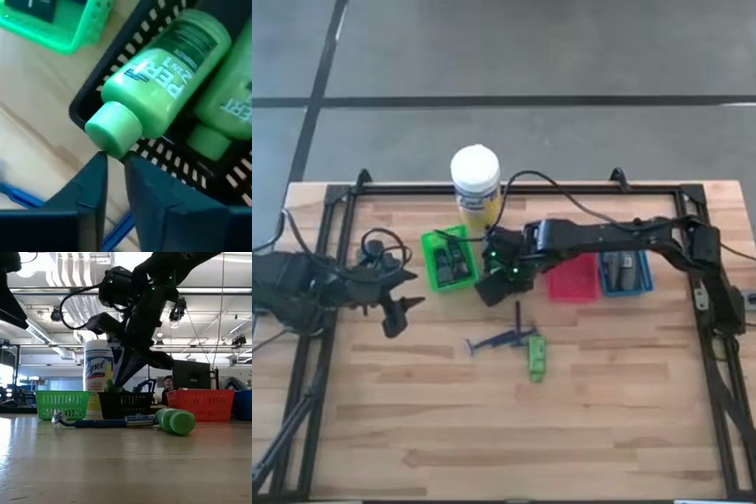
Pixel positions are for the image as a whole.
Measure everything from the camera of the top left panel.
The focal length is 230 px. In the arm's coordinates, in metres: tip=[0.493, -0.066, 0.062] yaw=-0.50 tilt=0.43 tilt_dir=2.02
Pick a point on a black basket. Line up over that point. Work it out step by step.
Black basket: pixel (107, 66)
Spot straight below the gripper: (146, 140)
Gap right in the picture ≈ -0.014 m
Gap up in the picture ≈ 0.048 m
Picture right, in the arm's axes = (cos(yaw), sin(yaw)) = (cos(-0.50), sin(-0.50)) = (0.878, -0.479)
Picture up, in the arm's axes = (-sin(yaw), cos(yaw)) = (0.479, 0.878)
Move = gap right × picture right + gap up × picture up = -0.014 × (0.878, -0.479) + 0.048 × (0.479, 0.878) = (0.011, 0.049) m
Target = tip + move = (0.493, -0.066) + (0.011, 0.049) = (0.504, -0.017) m
Length of the move = √(0.011² + 0.049²) = 0.050 m
Lined up already (within 0.02 m)? 0.050 ≥ 0.02, so no
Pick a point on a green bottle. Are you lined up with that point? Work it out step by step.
Green bottle: pixel (170, 70)
Spot straight below the gripper: (146, 140)
Gap right in the picture ≈ 0.019 m
Gap up in the picture ≈ 0.046 m
Picture right, in the arm's axes = (cos(yaw), sin(yaw)) = (cos(-0.50), sin(-0.50)) = (0.878, -0.479)
Picture up, in the arm's axes = (-sin(yaw), cos(yaw)) = (0.479, 0.878)
Move = gap right × picture right + gap up × picture up = 0.019 × (0.878, -0.479) + 0.046 × (0.479, 0.878) = (0.039, 0.031) m
Target = tip + move = (0.493, -0.066) + (0.039, 0.031) = (0.532, -0.035) m
Length of the move = √(0.039² + 0.031²) = 0.050 m
Lined up (within 0.02 m)? 0.050 ≥ 0.02, so no
